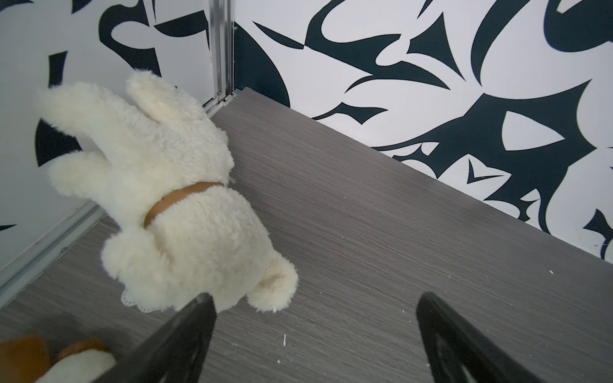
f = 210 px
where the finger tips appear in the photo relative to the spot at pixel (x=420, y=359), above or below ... above
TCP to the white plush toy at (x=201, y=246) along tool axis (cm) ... 6.8
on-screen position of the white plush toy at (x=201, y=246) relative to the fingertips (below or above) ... above
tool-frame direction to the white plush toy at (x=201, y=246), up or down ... down
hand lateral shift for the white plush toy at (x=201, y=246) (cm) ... 8.6 to the left
